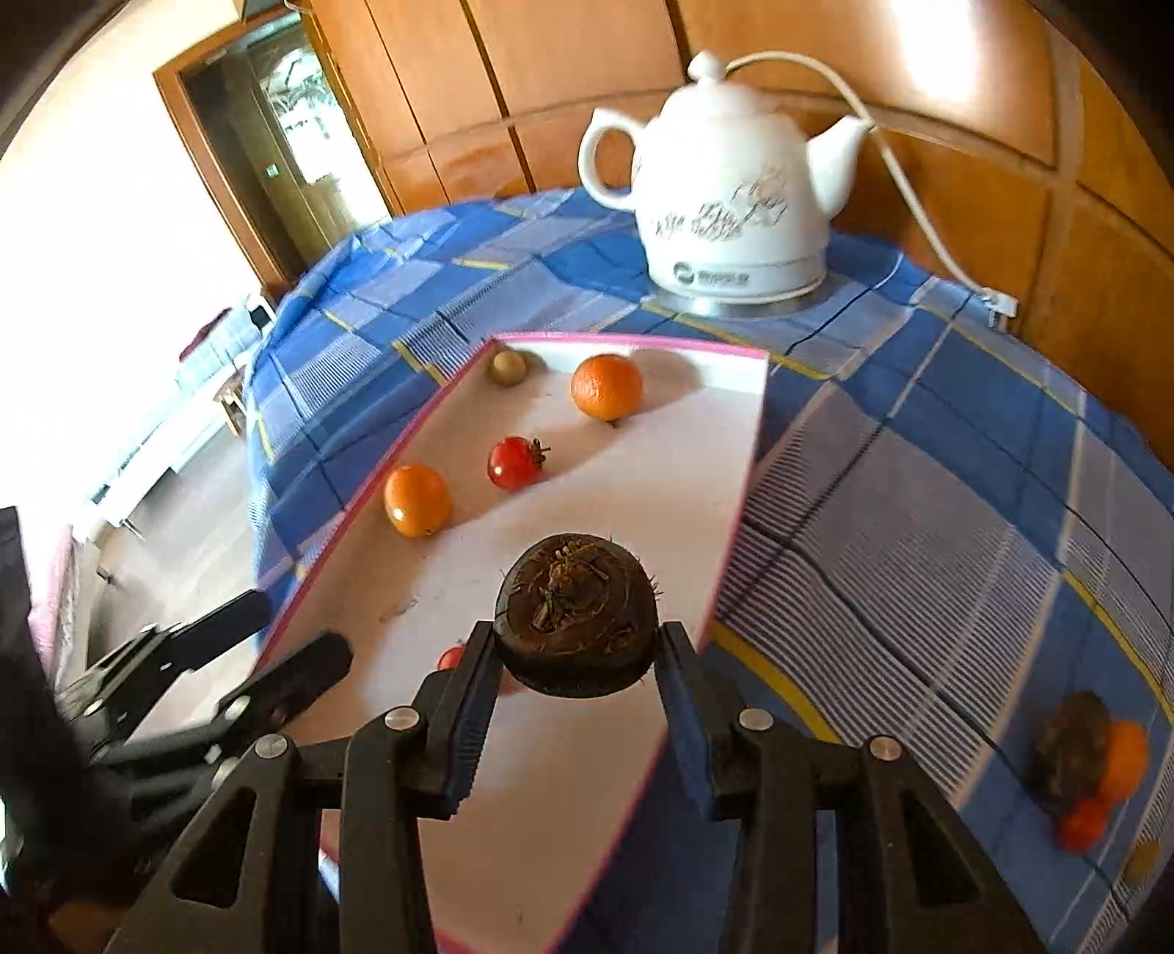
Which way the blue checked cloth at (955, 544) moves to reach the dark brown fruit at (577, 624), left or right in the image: left.
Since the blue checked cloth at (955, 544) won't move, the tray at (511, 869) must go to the right in the image to meet it.
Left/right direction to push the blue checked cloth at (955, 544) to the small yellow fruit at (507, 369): left.
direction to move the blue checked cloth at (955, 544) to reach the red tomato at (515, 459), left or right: left
